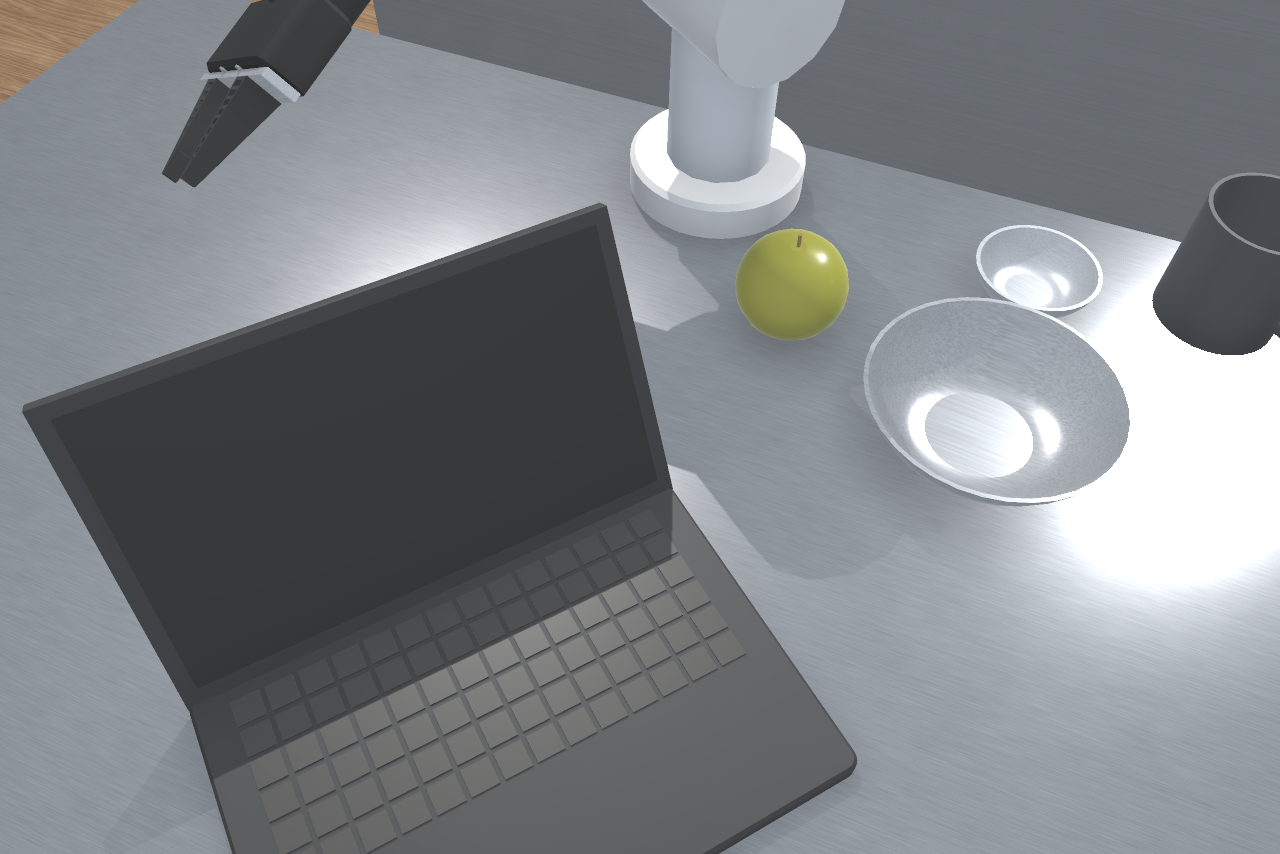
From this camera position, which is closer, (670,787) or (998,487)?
(670,787)

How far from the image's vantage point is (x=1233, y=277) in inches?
27.69

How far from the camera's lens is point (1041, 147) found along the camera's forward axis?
118.1 cm

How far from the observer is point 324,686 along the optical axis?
1.882 feet

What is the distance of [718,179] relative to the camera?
80.5 centimetres

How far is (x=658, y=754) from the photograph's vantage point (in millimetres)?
554

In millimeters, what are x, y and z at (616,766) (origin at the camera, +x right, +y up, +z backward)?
(-12, -179, -549)

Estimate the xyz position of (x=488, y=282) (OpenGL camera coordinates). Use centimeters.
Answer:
(-8.1, 7.7, -55.8)

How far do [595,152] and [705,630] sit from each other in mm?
459

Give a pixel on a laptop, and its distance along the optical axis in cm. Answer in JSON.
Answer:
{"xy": [442, 572], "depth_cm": 60.6}

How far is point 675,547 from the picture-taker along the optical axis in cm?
63.1

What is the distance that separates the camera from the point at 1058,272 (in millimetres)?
791

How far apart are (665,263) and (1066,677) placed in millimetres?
407

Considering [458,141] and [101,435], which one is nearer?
[101,435]

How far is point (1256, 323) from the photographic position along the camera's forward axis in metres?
0.725

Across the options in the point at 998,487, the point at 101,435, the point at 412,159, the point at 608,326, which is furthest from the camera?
the point at 412,159

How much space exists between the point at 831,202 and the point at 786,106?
472mm

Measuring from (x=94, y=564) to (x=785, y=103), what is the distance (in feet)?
3.100
